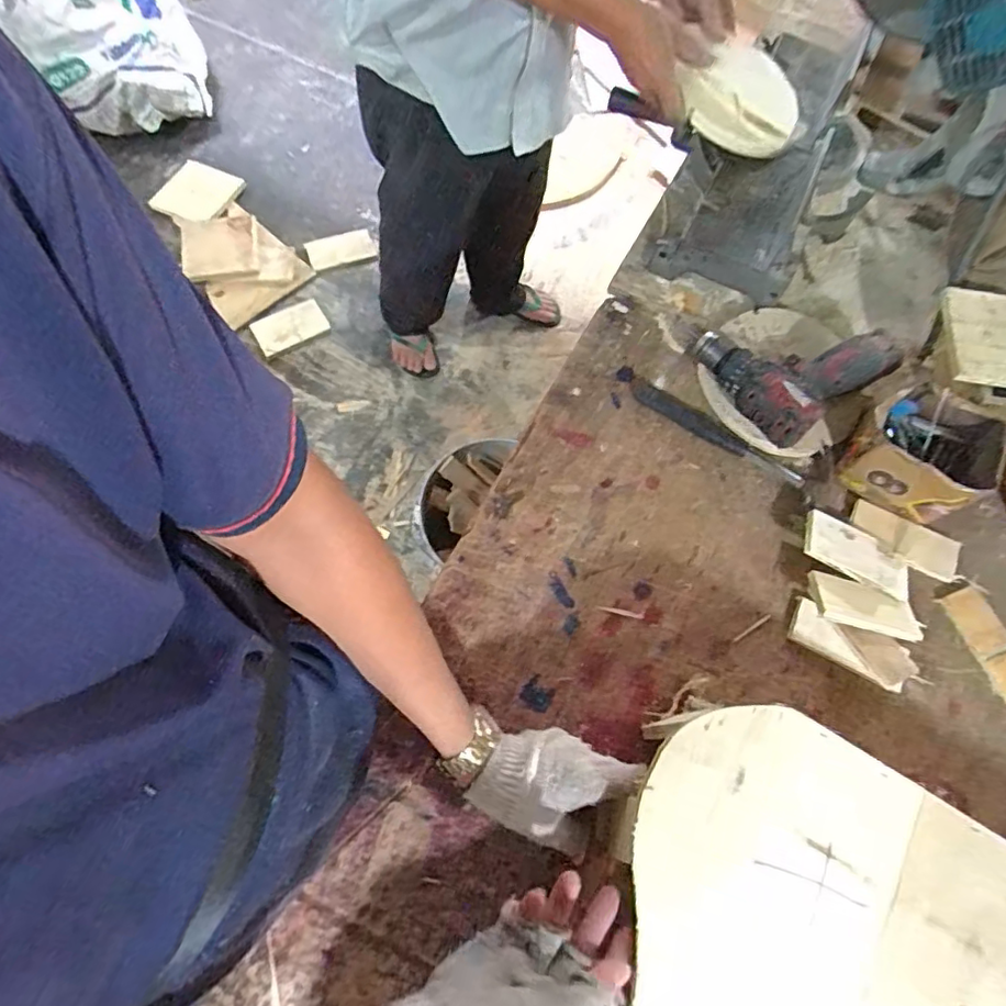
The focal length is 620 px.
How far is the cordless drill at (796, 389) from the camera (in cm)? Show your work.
Edges: (689, 352), (904, 352)
True size ~ 24.3 cm
Size in the image = 904 - 689 = 215 px
Depth = focal length * true size / size in the image = 620 * 24.3 / 215 = 70.1 cm
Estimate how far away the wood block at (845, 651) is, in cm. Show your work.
Edges: (793, 611), (917, 677)
True size ~ 13.6 cm
Size in the image = sqrt((917 - 793)**2 + (677 - 611)**2) = 140 px
Depth = focal length * true size / size in the image = 620 * 13.6 / 140 = 60.2 cm
